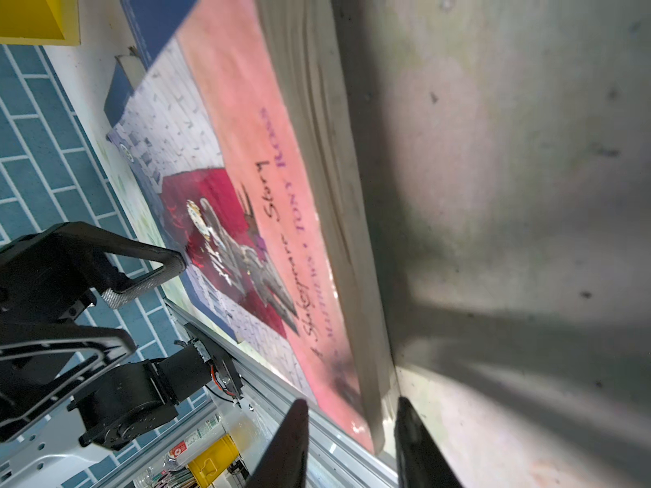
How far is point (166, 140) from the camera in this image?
0.128m

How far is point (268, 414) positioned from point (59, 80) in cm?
63.9

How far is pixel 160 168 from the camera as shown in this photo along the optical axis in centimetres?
15.7

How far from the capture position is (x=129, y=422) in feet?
1.080

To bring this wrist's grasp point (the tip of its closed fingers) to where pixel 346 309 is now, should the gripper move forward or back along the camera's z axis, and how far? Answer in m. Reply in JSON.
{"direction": "back", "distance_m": 0.017}

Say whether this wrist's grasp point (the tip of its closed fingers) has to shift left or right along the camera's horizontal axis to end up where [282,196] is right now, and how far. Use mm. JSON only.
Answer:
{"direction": "left", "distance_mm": 17}

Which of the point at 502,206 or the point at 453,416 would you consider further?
the point at 453,416

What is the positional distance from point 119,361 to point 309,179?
0.149m

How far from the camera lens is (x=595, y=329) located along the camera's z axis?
5.6cm

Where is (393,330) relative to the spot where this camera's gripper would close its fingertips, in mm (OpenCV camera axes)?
(21, -21, 15)

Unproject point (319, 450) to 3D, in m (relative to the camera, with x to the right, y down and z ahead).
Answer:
(-0.005, 0.168, 0.234)

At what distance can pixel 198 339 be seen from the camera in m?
0.434

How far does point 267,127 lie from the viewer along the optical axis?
0.067 meters

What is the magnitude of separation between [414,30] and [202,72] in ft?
0.184

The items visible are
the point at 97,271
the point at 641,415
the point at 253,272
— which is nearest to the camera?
the point at 641,415

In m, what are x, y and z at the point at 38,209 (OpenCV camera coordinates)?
(-0.532, -0.060, 0.563)

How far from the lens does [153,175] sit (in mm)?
173

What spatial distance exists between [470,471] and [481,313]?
73 millimetres

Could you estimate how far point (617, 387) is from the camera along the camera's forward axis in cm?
5.7

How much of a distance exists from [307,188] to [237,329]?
0.469 feet

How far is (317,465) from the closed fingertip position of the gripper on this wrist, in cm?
21.4

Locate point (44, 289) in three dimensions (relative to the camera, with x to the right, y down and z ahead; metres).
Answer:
(-0.171, 0.027, 0.182)

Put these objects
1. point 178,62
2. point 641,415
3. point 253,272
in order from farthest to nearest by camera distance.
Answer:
point 253,272, point 178,62, point 641,415

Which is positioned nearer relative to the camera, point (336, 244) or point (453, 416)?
point (336, 244)

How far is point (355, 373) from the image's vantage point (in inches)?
3.23

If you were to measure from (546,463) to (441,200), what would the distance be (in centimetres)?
8.3
